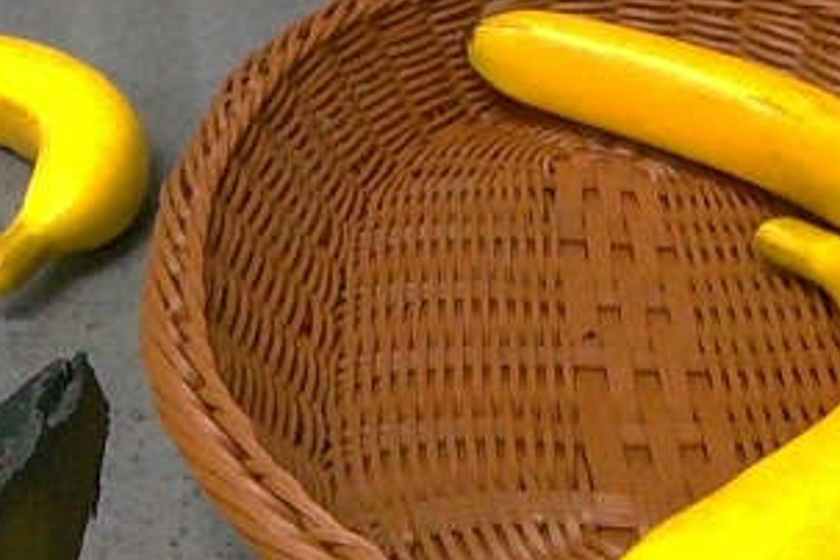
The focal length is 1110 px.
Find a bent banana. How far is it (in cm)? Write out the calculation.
Location: (719, 109)
Opposite edges: (692, 156), (733, 56)
Size in the image = sqrt((733 - 692)^2 + (156 - 56)^2) = 108 px
Physical size ≈ 3.8 cm
Depth = focal length * physical size / size in the image = 1110 * 3.8 / 108 = 39.1 cm
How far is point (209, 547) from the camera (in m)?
0.272
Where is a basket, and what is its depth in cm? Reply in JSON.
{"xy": [467, 334], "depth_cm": 32.6}
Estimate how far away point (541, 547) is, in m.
0.262
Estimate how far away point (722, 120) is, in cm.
37.7
